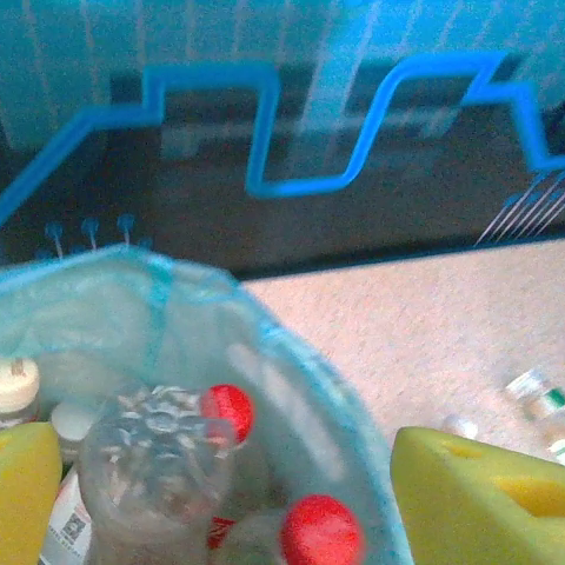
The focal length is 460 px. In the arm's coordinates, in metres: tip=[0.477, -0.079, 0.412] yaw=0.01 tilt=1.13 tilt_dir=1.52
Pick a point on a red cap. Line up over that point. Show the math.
Red cap: at (320, 532)
Going straight down, the gripper lands: below the picture
Gap right in the picture: about 0.050 m
Gap up in the picture: about 0.001 m
Picture right, in the arm's axes = (cos(yaw), sin(yaw)) = (cos(0.01), sin(0.01)) = (1.000, 0.010)
Picture up, in the arm's axes = (-sin(yaw), cos(yaw)) = (-0.010, 1.000)
Move = gap right * picture right + gap up * picture up = 0.050 * (1.000, 0.010) + 0.001 * (-0.010, 1.000) = (0.050, 0.002) m
Target = tip + move = (0.477, -0.079) + (0.050, 0.002) = (0.527, -0.077) m
Distance to move = sqrt(0.050^2 + 0.002^2) = 0.050 m
Lined up to begin with (within 0.02 m)? 0.050 >= 0.02, so no
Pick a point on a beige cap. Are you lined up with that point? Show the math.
Beige cap: at (7, 383)
Going straight down, the gripper lands: below the picture
Gap right in the picture: about -0.098 m
Gap up in the picture: about 0.073 m
Picture right, in the arm's axes = (cos(yaw), sin(yaw)) = (cos(0.01), sin(0.01)) = (1.000, 0.010)
Picture up, in the arm's axes = (-sin(yaw), cos(yaw)) = (-0.010, 1.000)
Move = gap right * picture right + gap up * picture up = -0.098 * (1.000, 0.010) + 0.073 * (-0.010, 1.000) = (-0.099, 0.072) m
Target = tip + move = (0.477, -0.079) + (-0.099, 0.072) = (0.378, -0.007) m
Distance to move = sqrt((-0.099)^2 + 0.072^2) = 0.122 m
Lined up (within 0.02 m)? 0.122 >= 0.02, so no
